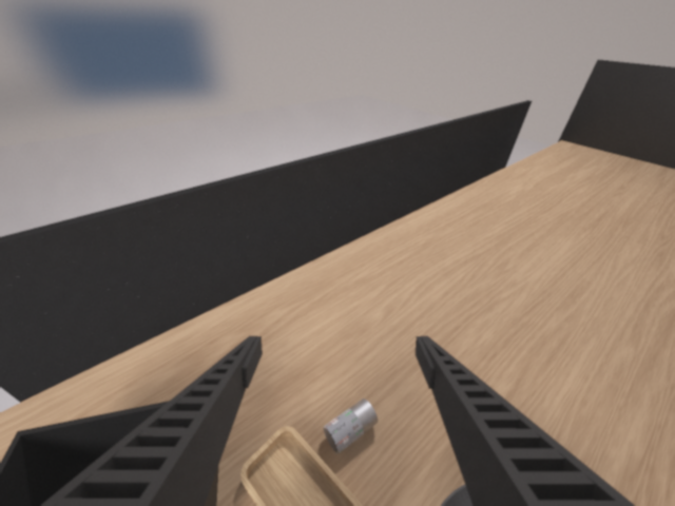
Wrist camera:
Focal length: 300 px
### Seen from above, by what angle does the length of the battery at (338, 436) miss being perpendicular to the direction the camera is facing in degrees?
35 degrees

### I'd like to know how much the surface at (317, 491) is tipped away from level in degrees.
0 degrees

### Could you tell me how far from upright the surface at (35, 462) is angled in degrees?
0 degrees

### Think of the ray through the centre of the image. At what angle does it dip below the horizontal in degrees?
38 degrees

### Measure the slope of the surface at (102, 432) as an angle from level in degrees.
90 degrees

